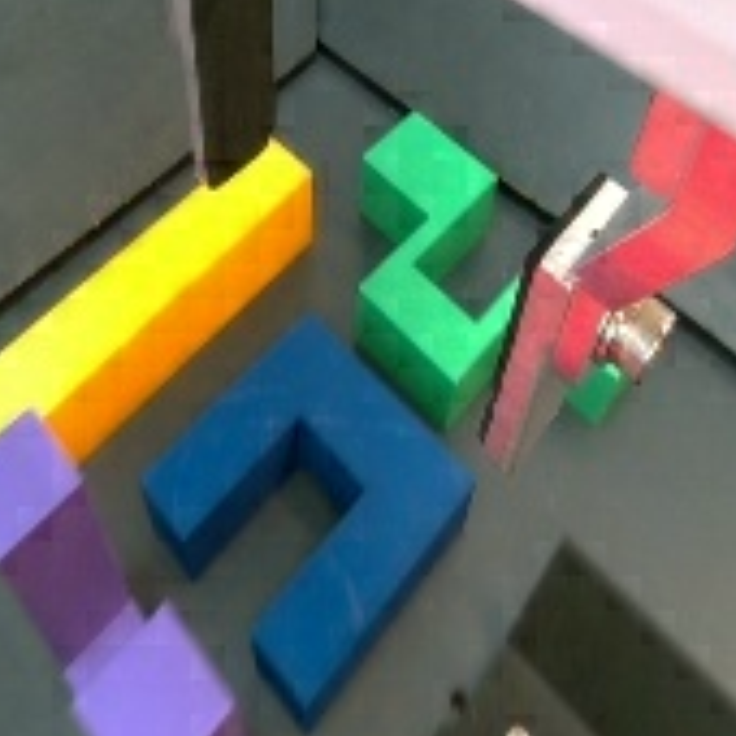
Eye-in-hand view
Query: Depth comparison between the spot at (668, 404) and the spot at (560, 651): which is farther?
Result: The spot at (668, 404).
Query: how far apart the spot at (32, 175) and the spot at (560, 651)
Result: 31.3 centimeters.
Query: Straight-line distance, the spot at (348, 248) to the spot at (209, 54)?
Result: 25.3 centimeters.
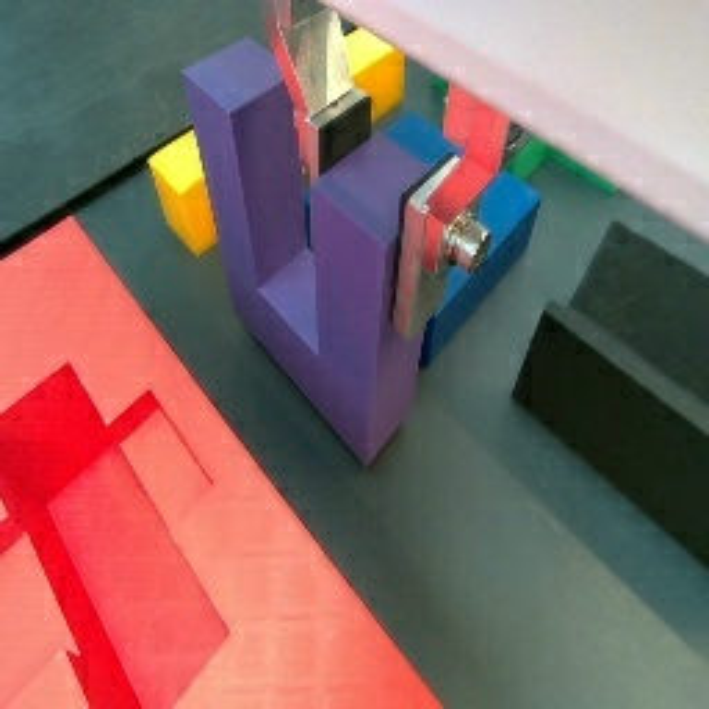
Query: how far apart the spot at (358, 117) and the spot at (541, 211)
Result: 19.2 centimeters.
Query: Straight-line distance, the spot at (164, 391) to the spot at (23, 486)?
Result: 6.7 centimeters.
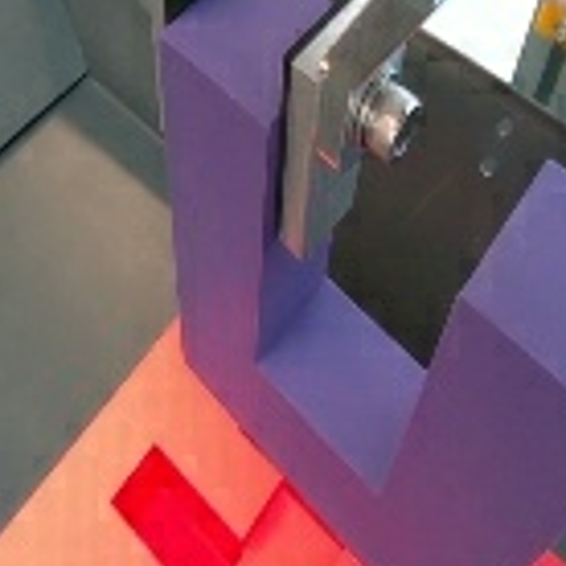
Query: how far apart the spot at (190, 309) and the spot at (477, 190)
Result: 23.4 centimeters.
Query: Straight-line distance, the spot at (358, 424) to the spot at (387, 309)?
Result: 26.8 centimeters.
